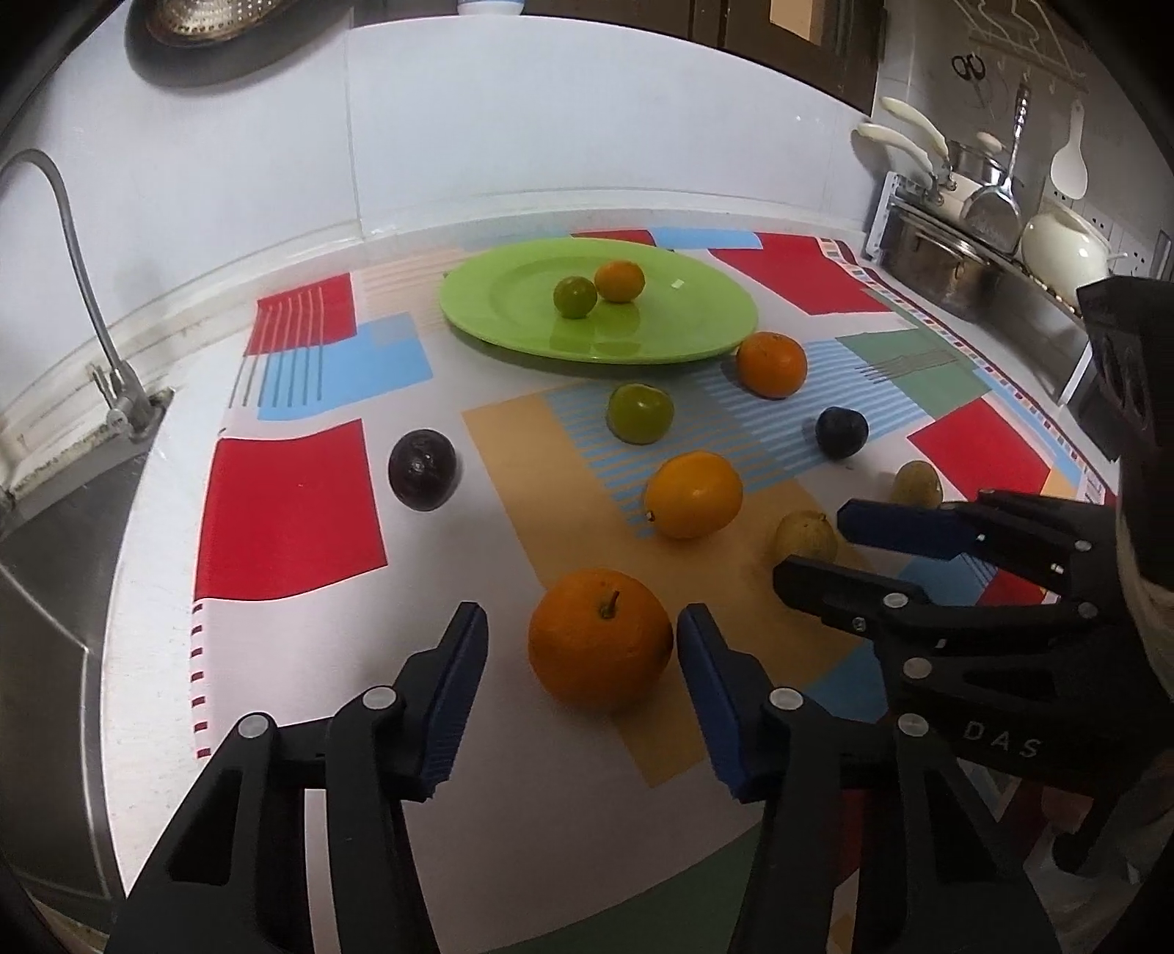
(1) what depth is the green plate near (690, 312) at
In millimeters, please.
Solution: 287 mm
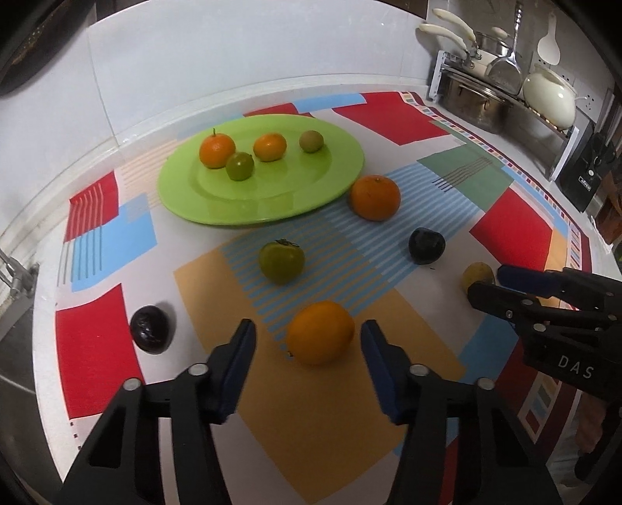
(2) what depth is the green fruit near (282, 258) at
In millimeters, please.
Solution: 143 mm
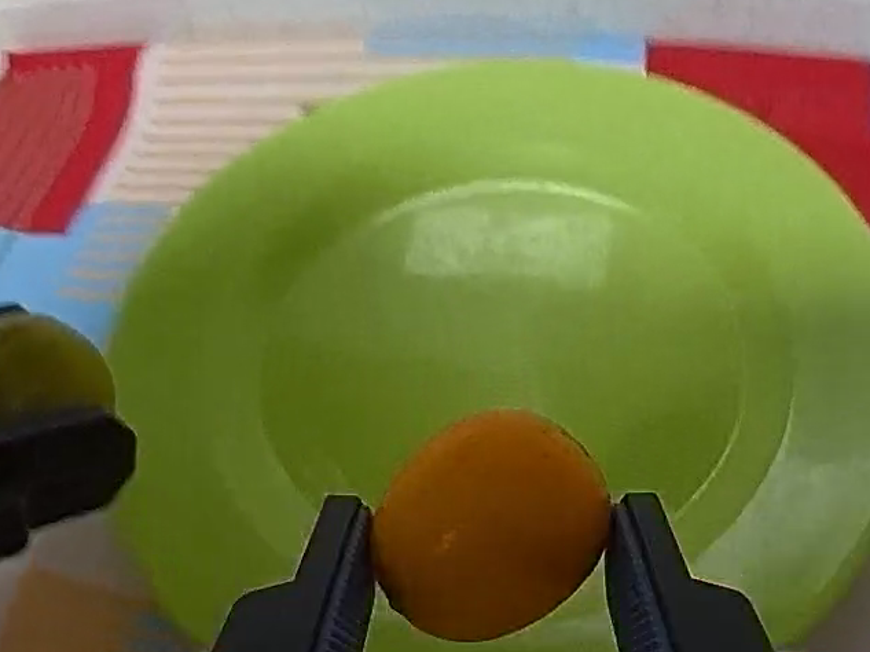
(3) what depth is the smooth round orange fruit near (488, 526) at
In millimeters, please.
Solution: 105 mm
